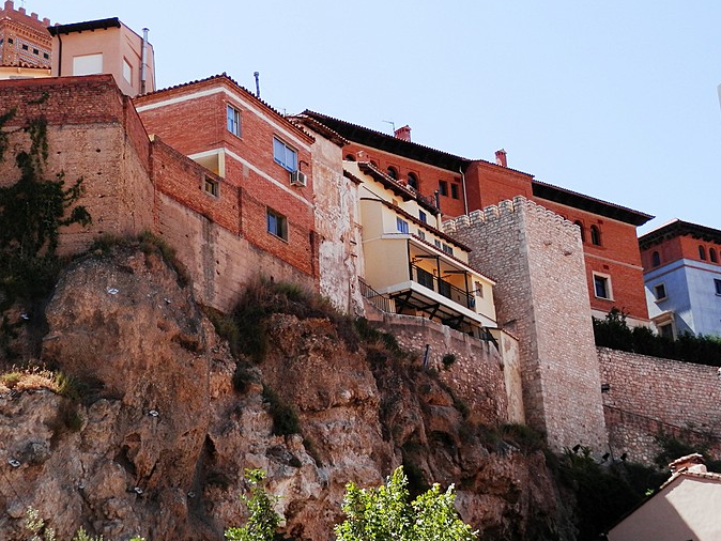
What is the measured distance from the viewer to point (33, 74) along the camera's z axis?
52.5 metres

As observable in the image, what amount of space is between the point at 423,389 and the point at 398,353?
1.48 metres

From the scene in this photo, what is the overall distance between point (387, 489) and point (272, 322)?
13.8 metres

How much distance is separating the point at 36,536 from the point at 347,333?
607 inches

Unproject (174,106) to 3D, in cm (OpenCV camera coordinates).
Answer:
(-590, -522, 3938)

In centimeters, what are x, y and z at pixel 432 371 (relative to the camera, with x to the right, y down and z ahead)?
(239, 334, 4118)

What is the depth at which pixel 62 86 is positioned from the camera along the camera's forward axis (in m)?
31.4

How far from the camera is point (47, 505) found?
78.1 ft

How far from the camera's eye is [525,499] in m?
40.5

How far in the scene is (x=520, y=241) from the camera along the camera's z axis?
51.4 metres

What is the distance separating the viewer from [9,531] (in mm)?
23175

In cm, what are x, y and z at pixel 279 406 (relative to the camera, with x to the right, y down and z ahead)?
(-204, 344, 3138)

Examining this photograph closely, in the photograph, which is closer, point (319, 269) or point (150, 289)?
point (150, 289)

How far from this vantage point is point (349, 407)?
3430cm

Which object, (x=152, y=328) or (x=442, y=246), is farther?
(x=442, y=246)

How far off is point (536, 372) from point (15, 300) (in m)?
24.7

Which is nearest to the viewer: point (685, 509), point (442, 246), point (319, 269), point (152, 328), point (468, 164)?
point (152, 328)

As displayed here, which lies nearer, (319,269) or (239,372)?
(239,372)

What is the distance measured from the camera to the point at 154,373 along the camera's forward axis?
27.9 metres

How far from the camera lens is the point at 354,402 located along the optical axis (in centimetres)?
3452

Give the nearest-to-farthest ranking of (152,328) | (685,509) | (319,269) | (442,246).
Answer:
1. (152,328)
2. (685,509)
3. (319,269)
4. (442,246)

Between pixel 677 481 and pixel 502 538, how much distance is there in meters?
6.86

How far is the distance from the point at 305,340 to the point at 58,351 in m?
9.26
